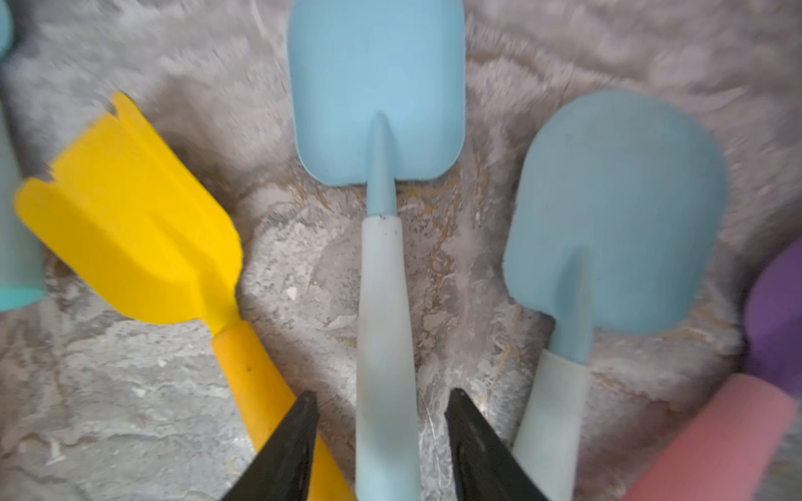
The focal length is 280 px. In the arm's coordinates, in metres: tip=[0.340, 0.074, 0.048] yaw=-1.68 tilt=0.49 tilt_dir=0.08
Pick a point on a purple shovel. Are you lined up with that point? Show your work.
Purple shovel: at (711, 465)
Going straight down, the gripper lands at: (392, 403)
Error right in the image ~ 0.115 m
Error up in the image ~ -0.022 m
Image right, in the arm's axes = (cos(yaw), sin(yaw)) = (cos(-1.68), sin(-1.68)) = (-0.109, -0.994)
Image up, in the arm's axes = (-sin(yaw), cos(yaw)) = (0.994, -0.109)
Move = error right * image right + error up * image up = 0.115 * (-0.109, -0.994) + (-0.022) * (0.994, -0.109) = (-0.034, -0.112) m
New position = tip + move = (0.340, 0.074) + (-0.034, -0.112) = (0.306, -0.038) m
Length of the move = sqrt((-0.034)**2 + (-0.112)**2) = 0.117 m
Lined up (within 0.02 m)? 0.117 >= 0.02, so no
